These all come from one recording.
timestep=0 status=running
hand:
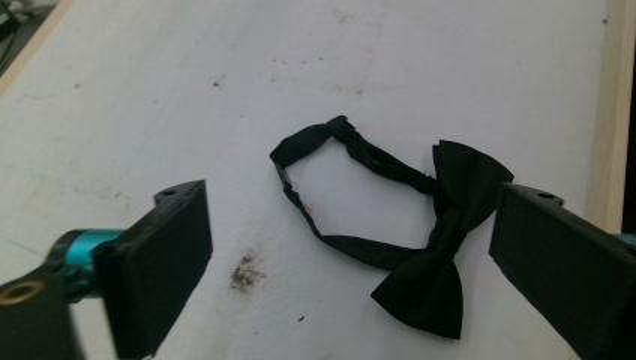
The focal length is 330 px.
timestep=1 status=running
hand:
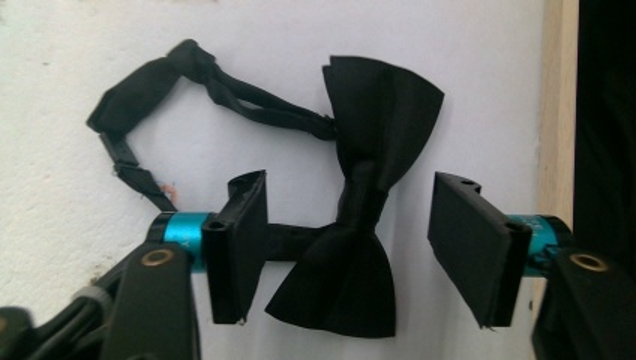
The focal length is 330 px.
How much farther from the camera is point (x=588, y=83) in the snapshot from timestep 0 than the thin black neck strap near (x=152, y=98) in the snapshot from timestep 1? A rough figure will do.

5 cm

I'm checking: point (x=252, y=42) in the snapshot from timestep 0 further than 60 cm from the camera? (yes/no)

no

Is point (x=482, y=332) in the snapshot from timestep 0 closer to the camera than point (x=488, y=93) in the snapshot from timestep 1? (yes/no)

no

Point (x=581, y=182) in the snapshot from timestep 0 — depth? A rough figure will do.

18 cm

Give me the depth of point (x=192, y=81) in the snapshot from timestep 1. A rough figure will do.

14 cm

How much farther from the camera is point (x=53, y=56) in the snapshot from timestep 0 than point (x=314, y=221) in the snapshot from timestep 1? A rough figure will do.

21 cm

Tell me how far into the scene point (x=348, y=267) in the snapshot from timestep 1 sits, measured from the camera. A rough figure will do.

12 cm

